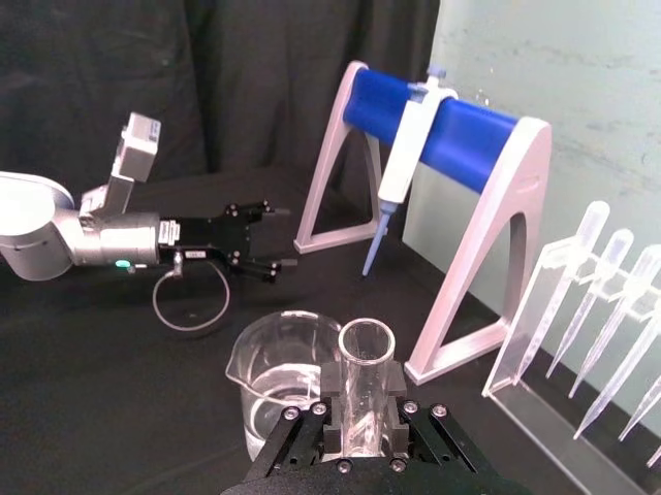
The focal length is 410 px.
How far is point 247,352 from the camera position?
12.88 inches

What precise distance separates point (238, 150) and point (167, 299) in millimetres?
450

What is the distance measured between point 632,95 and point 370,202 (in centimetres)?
57.3

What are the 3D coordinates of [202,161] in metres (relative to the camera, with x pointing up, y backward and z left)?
(0.180, -0.838, 0.262)

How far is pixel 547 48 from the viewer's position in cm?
69.0

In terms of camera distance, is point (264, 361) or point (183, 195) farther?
point (183, 195)

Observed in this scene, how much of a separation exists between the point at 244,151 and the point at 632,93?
2.287 ft

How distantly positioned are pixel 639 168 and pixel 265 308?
595mm

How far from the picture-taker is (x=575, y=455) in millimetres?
377

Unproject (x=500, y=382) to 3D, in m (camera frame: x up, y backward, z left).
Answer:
(-0.141, -0.426, -0.180)

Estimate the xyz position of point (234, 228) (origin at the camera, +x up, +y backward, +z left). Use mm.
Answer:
(23, -463, 108)

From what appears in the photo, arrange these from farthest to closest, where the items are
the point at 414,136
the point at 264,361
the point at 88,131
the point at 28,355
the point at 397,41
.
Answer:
1. the point at 397,41
2. the point at 88,131
3. the point at 28,355
4. the point at 414,136
5. the point at 264,361

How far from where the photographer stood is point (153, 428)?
14.87 inches

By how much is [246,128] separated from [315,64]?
19.3 cm

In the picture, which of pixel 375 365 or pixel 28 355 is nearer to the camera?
pixel 375 365

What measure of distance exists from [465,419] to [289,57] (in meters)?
0.71

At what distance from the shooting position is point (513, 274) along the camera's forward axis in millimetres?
442

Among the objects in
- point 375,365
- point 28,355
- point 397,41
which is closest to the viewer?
point 375,365

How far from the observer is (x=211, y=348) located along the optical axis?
464mm

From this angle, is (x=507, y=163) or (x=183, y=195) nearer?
(x=507, y=163)

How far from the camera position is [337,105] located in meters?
0.55

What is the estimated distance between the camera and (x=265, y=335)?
0.34m

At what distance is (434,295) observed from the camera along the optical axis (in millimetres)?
574
